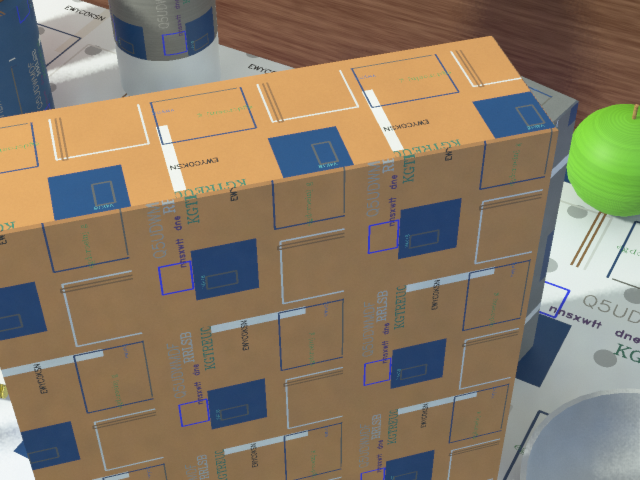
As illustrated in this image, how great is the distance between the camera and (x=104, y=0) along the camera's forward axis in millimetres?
1250

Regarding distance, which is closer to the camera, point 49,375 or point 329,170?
point 329,170

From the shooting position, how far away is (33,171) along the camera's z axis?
33.5cm

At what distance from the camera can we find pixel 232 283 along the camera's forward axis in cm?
35.5

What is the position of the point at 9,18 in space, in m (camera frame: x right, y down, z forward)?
(-0.196, -0.139, 0.712)

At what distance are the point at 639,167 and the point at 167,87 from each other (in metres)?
0.338

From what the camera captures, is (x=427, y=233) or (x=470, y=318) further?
(x=470, y=318)

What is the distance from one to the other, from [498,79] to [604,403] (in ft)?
0.925

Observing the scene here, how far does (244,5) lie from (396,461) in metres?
0.784

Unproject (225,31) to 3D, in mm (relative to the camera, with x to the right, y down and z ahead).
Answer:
(-99, -219, 1188)

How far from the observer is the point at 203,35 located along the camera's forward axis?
2.647 ft

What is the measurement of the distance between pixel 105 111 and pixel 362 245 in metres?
0.092

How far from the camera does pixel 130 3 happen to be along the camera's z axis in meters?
0.776

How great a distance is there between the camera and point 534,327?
25.45 inches

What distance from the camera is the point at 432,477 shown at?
1.519 ft

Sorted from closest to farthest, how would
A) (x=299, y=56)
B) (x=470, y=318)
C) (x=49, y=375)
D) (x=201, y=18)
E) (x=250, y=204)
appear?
(x=250, y=204), (x=49, y=375), (x=470, y=318), (x=201, y=18), (x=299, y=56)

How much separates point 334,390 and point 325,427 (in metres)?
0.021

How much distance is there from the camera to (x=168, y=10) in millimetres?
777

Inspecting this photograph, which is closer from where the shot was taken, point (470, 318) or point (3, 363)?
point (3, 363)

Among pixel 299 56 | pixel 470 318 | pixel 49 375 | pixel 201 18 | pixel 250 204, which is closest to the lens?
pixel 250 204

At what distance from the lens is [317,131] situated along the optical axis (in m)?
0.348

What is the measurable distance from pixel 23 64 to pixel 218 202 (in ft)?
1.483

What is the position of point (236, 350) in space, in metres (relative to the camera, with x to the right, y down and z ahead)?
(-0.028, 0.037, 0.377)
